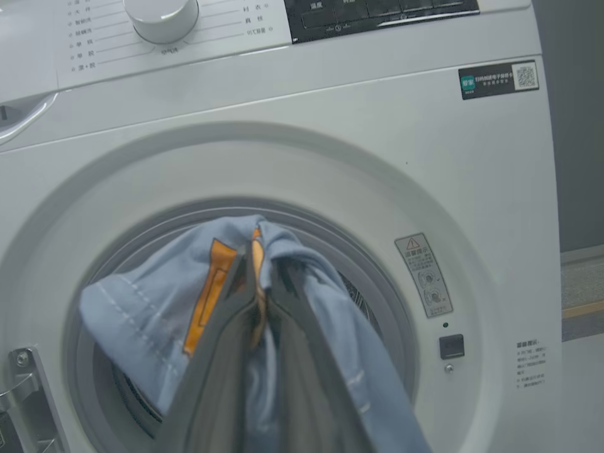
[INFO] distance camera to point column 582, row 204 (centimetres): 138.5
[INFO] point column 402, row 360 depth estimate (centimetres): 30.0
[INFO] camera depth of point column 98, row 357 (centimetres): 28.3
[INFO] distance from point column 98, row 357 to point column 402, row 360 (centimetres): 30.3
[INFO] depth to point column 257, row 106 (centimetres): 25.3
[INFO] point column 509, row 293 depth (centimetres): 28.8
